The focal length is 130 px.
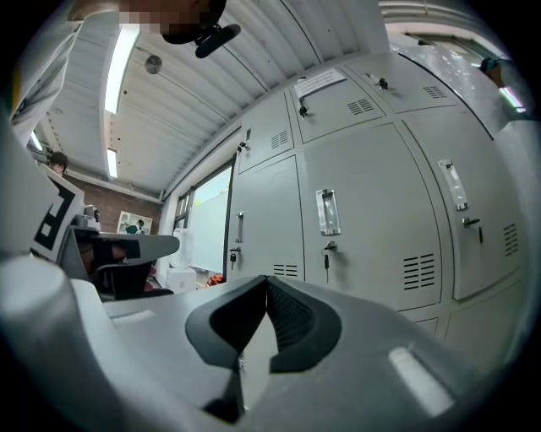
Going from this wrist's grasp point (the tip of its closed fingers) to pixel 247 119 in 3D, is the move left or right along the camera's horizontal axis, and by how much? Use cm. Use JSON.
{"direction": "left", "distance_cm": 11.4}

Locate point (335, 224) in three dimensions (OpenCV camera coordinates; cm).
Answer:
(13.2, 2.2, 24.0)

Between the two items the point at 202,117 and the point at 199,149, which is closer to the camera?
the point at 202,117

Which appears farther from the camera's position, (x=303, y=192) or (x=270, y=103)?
(x=270, y=103)

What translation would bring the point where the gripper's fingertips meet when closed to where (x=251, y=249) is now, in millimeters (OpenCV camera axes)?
(-45, 51, 257)

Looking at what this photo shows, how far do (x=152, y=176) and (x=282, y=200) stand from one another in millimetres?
3727

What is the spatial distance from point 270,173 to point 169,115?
82.56 inches

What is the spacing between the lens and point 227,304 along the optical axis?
62mm

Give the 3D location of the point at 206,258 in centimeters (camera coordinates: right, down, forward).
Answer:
(-94.0, 67.5, 174.6)

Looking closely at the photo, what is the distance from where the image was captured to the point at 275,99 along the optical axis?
492mm

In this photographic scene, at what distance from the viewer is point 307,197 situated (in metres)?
0.288

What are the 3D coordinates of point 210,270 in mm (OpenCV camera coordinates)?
(-827, 804, 1629)

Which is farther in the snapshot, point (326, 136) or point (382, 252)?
point (326, 136)

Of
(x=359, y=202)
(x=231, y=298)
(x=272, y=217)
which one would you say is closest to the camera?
(x=231, y=298)

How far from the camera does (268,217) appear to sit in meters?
0.352

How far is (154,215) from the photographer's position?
3.084 metres

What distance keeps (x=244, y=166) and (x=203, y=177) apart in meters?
2.365

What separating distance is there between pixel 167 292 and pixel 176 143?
2.281 m

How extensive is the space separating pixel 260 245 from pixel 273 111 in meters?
0.556

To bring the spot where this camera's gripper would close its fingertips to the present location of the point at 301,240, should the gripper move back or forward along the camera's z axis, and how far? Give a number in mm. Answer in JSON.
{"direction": "forward", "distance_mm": 174}

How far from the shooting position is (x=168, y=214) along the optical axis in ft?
9.177

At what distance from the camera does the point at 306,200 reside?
0.288 metres

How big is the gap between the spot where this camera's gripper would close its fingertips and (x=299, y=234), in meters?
0.194

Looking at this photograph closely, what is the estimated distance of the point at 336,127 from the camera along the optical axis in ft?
0.918

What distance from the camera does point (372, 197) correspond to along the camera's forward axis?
20.0cm

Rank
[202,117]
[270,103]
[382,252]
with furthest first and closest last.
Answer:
[202,117] → [270,103] → [382,252]

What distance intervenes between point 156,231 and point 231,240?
4204 mm
